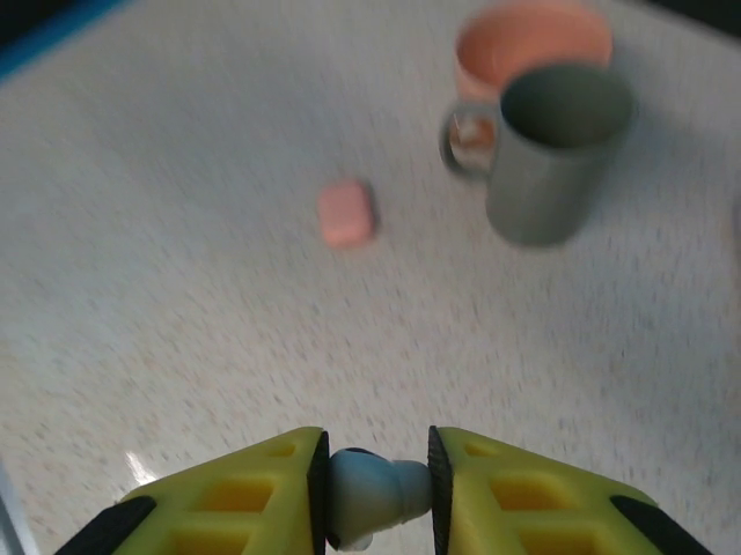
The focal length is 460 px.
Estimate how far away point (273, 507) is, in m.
0.061
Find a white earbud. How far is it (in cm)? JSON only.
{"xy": [373, 495], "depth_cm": 8.1}
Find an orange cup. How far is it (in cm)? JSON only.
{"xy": [533, 41], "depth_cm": 37.9}
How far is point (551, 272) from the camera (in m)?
0.345
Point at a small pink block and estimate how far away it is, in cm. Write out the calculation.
Pixel: (347, 213)
Endpoints: (319, 219), (376, 209)
Apparent size = sqrt((376 - 319)**2 + (219 - 209)**2) = 58 px
Actual size ~ 4.8 cm
Depth = focal length * actual size / apparent size = 460 * 4.8 / 58 = 38.1 cm
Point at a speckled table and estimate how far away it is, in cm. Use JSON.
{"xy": [174, 289], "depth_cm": 38.9}
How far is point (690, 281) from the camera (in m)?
0.326
